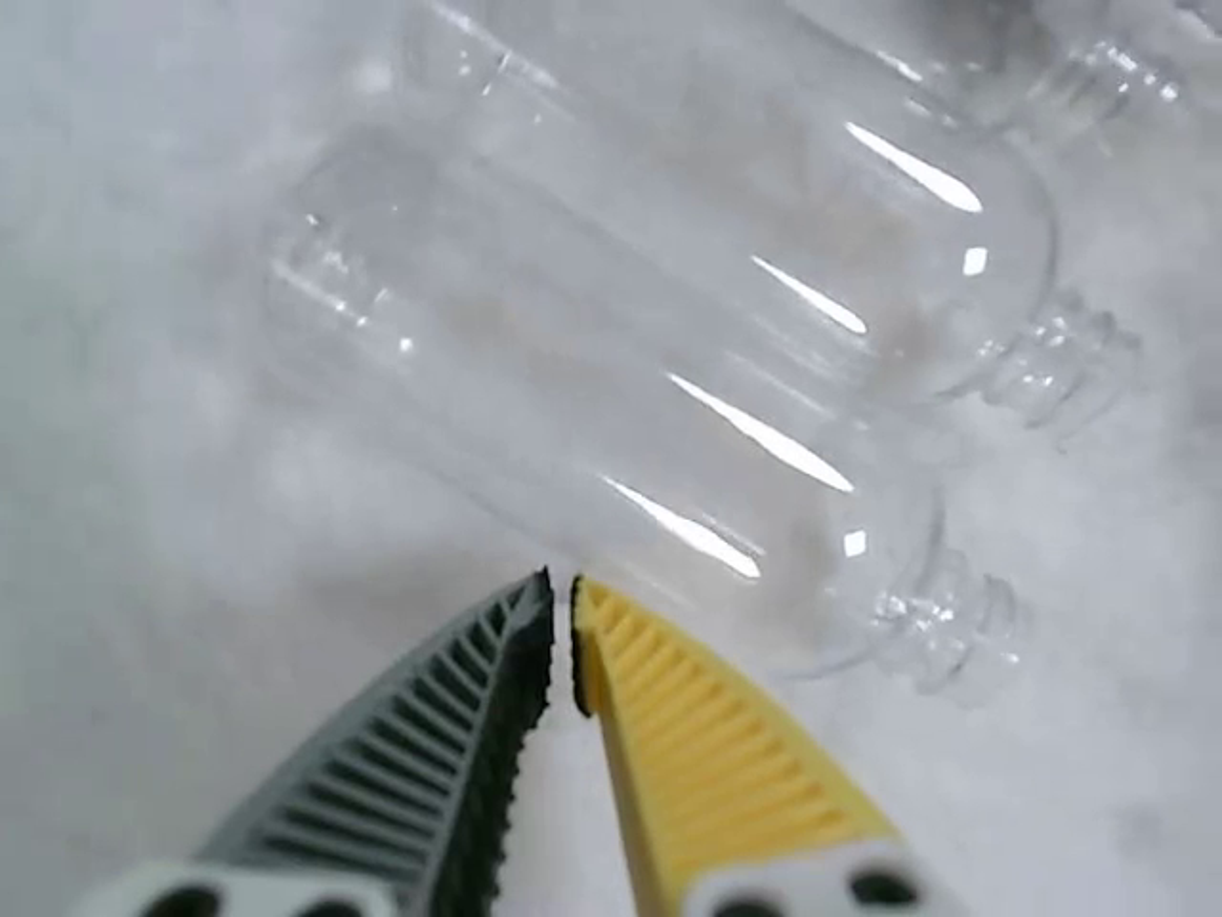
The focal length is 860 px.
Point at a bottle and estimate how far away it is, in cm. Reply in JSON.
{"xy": [443, 304], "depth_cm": 16.5}
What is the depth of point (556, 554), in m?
0.156
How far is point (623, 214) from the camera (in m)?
0.171
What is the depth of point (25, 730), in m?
0.147
